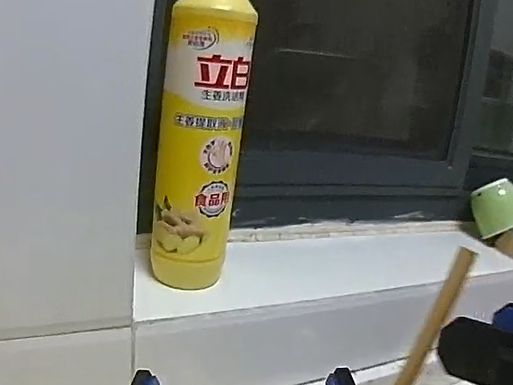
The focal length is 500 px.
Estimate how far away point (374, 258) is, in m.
0.480
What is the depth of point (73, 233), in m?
0.281
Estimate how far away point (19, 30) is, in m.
0.219
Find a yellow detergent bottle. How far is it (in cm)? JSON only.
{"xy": [211, 28], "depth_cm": 29.0}
